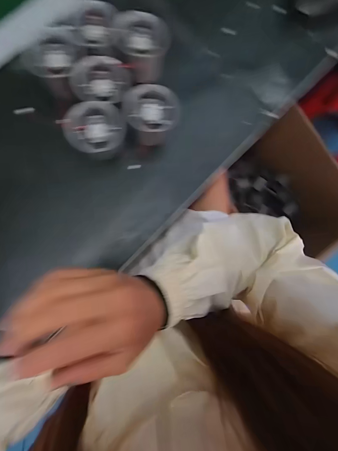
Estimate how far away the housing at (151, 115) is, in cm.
30.2
